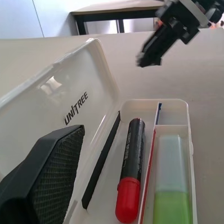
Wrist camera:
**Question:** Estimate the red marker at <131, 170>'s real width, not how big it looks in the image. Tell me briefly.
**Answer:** Somewhere near 1.6 cm.

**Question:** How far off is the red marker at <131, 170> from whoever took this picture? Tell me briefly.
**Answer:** 18.4 cm or so.

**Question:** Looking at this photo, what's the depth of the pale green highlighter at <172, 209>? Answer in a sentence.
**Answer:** It's roughly 15.5 cm from the lens.

